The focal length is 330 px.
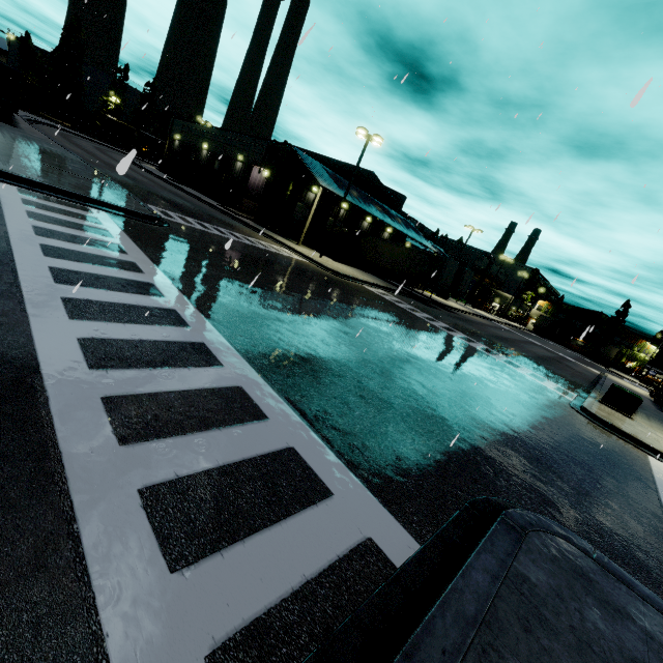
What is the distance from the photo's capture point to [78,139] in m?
45.4

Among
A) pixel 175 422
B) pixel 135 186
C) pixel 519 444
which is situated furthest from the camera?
pixel 135 186

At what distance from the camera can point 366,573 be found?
10.2ft

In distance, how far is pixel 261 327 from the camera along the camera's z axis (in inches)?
312

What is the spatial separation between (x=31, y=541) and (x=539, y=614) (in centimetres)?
433

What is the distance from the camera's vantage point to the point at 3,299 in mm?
4742

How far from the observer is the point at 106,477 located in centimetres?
295

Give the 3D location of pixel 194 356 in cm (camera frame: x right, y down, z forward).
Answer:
(-225, 42, 544)

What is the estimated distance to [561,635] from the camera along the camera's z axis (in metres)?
3.04

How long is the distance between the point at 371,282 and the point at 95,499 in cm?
2453

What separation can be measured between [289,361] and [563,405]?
13073mm

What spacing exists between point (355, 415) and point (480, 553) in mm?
2716

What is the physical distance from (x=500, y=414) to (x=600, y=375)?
38261mm

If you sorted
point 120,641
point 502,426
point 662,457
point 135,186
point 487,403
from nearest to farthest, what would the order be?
point 120,641, point 502,426, point 487,403, point 662,457, point 135,186

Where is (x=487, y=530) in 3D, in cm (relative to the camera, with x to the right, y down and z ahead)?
(202, 258, 429)

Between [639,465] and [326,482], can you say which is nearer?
[326,482]

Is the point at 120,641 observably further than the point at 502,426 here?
No

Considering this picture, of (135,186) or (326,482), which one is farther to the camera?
(135,186)

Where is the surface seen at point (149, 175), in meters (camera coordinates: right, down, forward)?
(-20.93, -17.95, 38.16)

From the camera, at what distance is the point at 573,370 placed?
1209 inches

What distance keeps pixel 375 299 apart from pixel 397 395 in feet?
43.1

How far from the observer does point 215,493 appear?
3248 mm

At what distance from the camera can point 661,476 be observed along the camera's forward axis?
1025 centimetres
